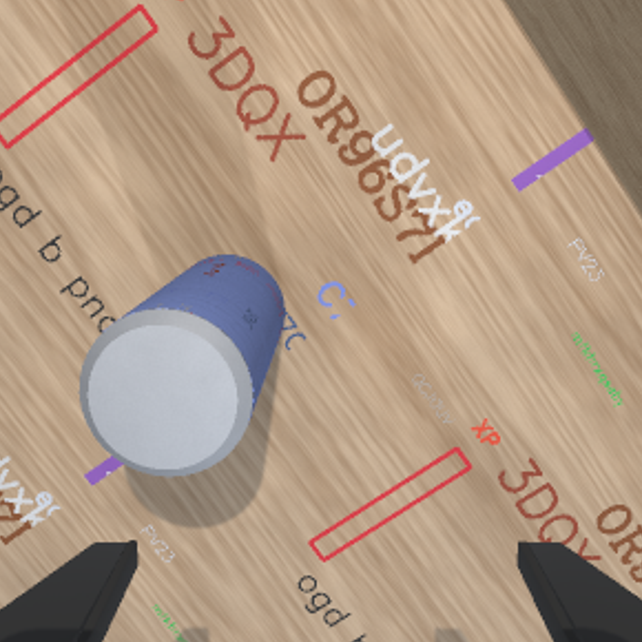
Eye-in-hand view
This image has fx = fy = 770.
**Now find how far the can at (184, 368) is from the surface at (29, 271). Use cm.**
Approx. 16.8 centimetres.

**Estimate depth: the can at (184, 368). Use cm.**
Approx. 22.8 centimetres.

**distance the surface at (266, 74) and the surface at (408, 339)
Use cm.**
Approx. 13.6 centimetres.

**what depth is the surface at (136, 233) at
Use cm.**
Approx. 35.5 centimetres.

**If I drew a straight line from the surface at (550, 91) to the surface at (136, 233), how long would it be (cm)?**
Approx. 19.5 centimetres.

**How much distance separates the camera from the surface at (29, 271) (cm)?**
Approx. 36.0 centimetres.

